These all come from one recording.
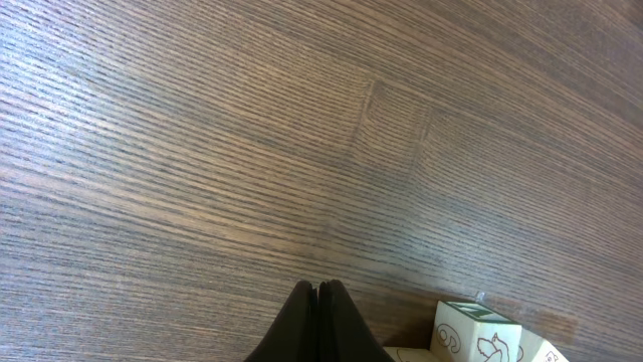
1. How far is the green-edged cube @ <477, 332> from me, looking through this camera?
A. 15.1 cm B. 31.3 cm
A
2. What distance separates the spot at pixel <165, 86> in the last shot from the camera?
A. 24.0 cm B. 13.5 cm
B
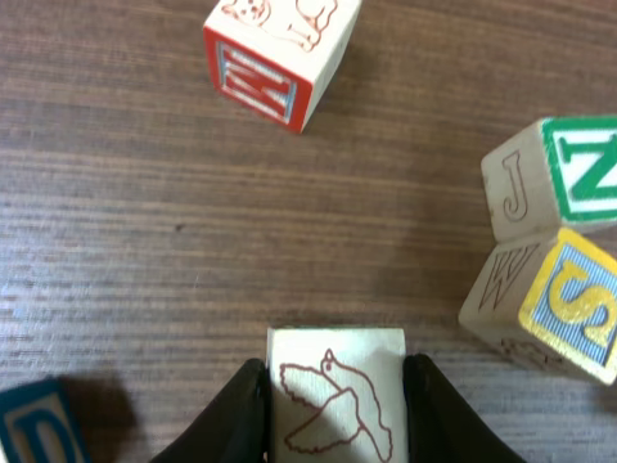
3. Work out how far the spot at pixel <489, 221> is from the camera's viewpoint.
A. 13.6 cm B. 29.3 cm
A
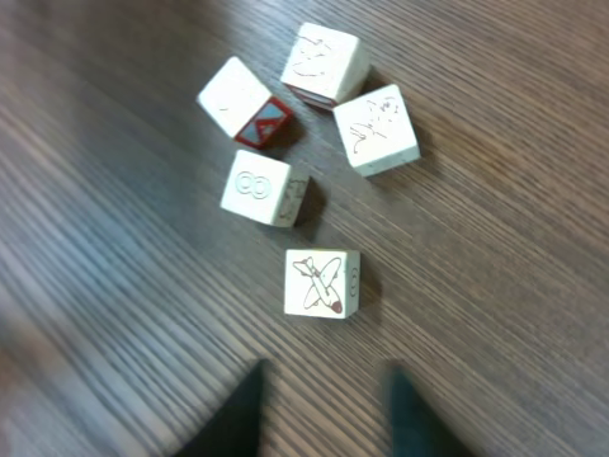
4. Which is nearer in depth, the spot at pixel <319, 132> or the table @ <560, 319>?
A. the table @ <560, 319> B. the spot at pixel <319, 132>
A
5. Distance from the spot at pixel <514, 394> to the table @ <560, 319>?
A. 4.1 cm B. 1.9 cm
A
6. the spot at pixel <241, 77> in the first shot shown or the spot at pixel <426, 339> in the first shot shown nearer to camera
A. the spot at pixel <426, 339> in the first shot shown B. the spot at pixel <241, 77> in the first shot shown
B
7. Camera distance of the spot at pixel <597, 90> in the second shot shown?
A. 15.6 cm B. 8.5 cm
A
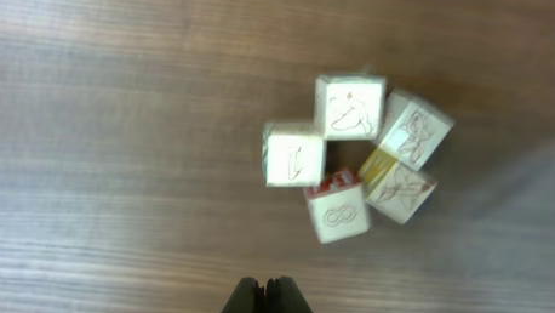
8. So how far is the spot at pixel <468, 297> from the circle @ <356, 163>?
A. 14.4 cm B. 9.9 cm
A
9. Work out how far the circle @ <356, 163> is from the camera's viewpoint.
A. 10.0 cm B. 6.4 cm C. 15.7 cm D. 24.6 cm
D
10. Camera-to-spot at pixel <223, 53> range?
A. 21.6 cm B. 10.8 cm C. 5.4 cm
A
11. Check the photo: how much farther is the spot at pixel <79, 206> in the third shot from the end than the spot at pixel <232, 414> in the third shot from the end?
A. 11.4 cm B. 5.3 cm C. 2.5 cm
B
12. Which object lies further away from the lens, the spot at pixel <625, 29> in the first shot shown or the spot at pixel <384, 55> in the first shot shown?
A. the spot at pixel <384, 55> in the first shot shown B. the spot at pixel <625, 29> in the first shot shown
B
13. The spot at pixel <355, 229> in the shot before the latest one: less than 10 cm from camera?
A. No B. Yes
A
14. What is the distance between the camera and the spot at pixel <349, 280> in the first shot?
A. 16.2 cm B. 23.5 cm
A
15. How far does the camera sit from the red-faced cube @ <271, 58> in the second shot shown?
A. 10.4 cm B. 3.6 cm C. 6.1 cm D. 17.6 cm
A
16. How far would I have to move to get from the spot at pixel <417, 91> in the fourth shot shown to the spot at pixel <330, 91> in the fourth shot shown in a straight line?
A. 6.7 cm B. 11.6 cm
A
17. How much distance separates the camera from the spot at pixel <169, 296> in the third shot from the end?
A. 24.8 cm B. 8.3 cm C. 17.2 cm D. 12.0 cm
D
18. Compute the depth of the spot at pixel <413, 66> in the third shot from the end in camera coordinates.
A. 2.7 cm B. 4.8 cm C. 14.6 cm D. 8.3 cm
C
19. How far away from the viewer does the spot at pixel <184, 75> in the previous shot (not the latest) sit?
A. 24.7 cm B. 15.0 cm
A
